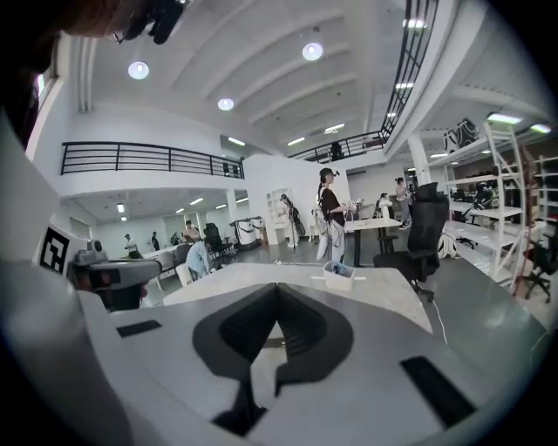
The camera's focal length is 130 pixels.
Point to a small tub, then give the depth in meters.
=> (339, 279), 0.47 m
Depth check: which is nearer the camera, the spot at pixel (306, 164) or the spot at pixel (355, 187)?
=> The spot at pixel (306, 164).
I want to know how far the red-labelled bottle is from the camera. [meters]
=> Not in this picture.
